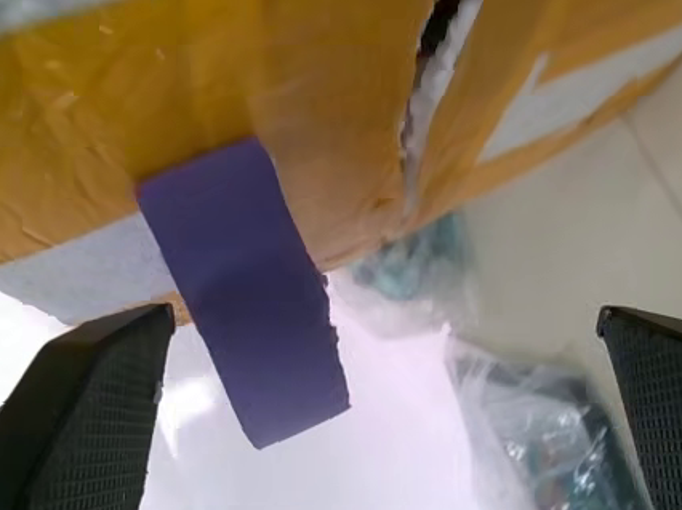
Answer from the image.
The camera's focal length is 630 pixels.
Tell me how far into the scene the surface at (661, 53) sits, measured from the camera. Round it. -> It's about 0.19 meters away.
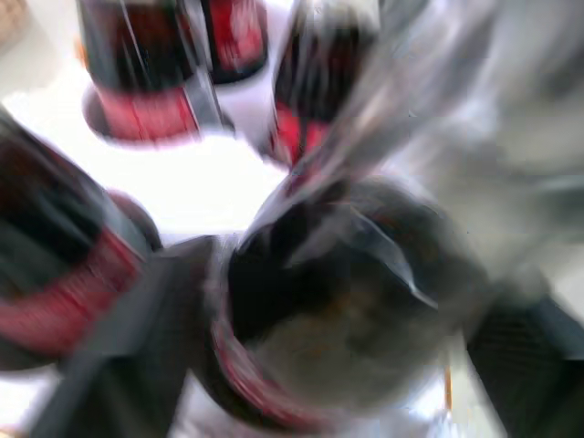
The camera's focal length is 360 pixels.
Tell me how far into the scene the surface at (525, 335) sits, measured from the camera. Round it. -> It's about 0.07 meters away.
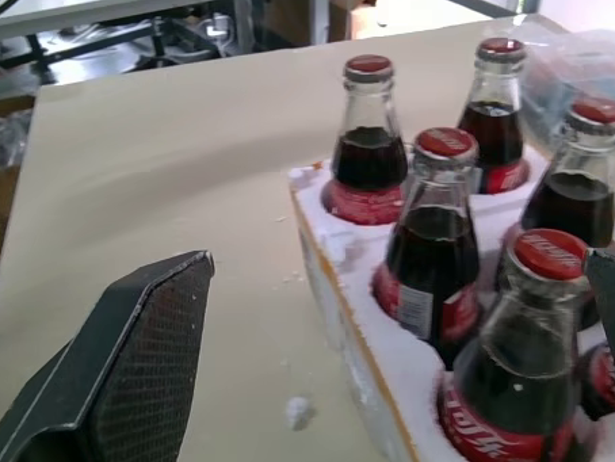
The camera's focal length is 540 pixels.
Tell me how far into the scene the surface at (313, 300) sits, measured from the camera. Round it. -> It's about 0.41 meters away.
